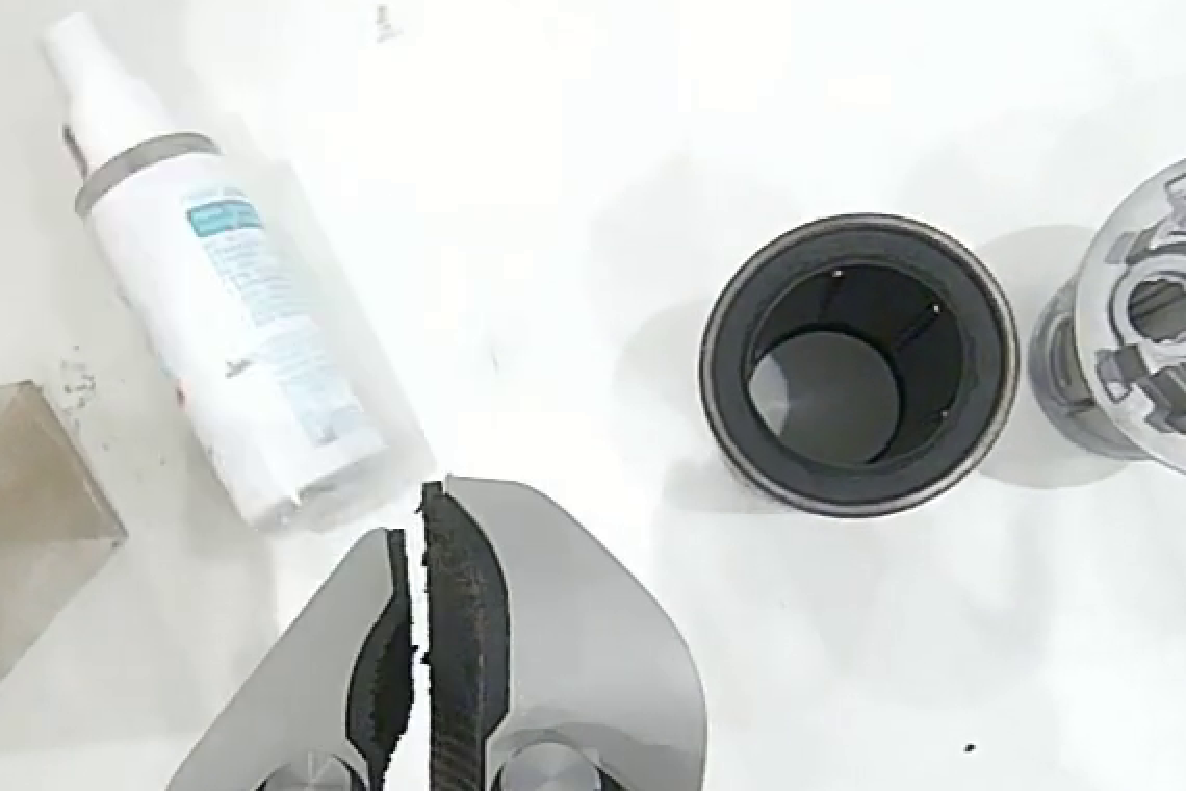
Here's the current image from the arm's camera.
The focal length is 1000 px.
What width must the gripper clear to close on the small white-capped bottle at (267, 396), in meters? ~0.04m
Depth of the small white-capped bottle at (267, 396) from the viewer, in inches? ~10in
